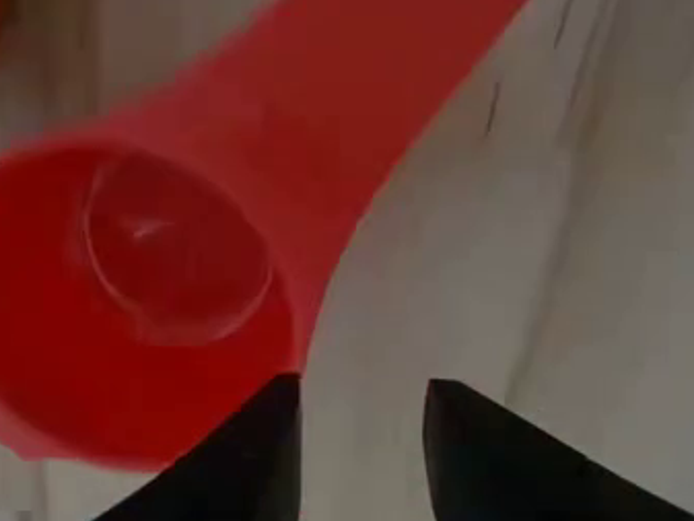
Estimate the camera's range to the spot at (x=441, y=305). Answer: It's about 17.4 centimetres away.
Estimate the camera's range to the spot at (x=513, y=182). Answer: It's about 16.1 centimetres away.
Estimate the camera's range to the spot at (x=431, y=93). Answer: It's about 14.8 centimetres away.
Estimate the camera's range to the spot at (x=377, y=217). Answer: It's about 16.6 centimetres away.
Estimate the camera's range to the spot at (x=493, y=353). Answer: It's about 17.9 centimetres away.
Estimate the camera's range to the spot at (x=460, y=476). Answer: It's about 8.8 centimetres away.
